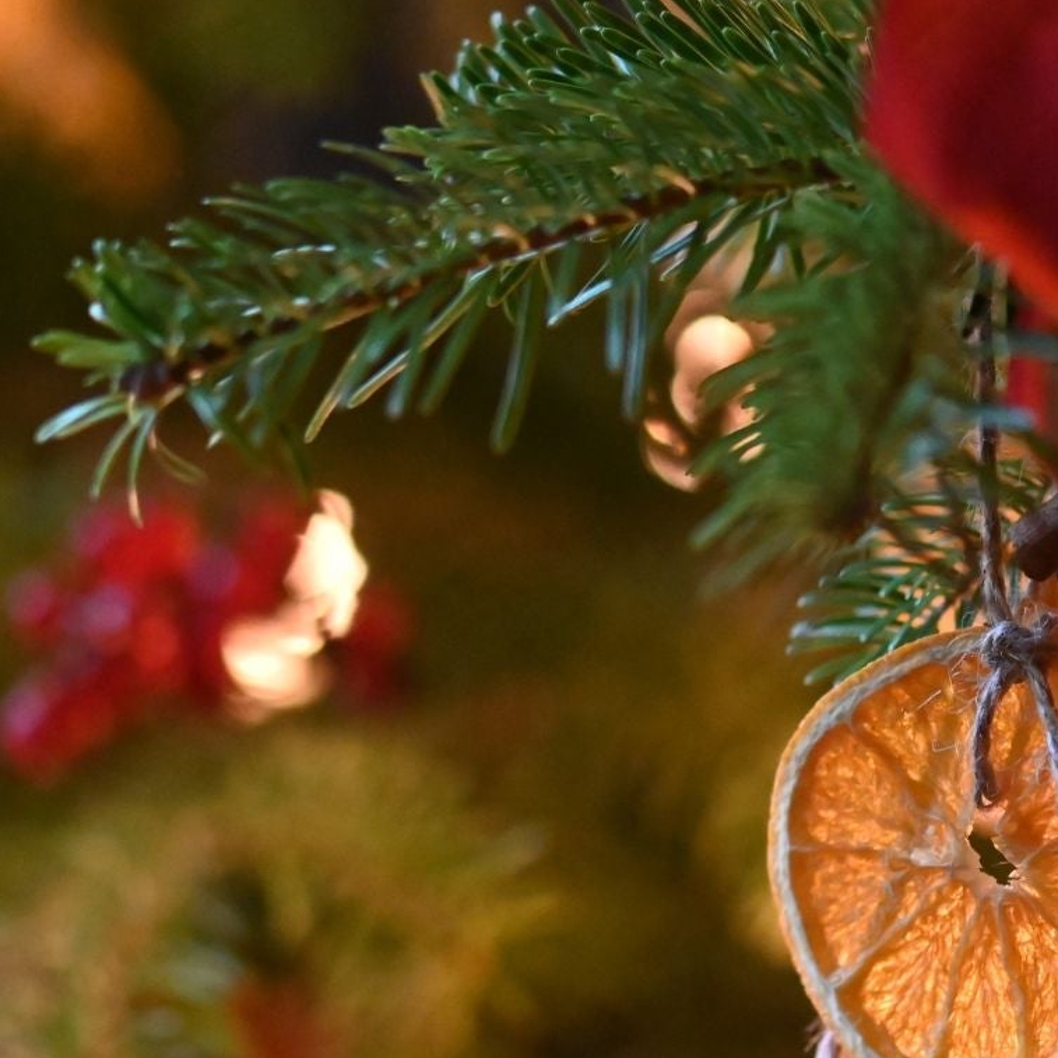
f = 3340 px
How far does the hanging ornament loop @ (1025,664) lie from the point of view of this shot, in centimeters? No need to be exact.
Around 43 cm
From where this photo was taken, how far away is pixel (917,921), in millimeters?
Around 439 mm
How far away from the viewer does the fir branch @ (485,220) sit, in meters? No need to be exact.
Around 0.42 m
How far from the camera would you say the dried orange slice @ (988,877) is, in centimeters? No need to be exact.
Around 44 cm
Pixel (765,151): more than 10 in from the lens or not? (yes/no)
Yes
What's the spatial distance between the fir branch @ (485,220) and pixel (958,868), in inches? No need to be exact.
Around 4 in
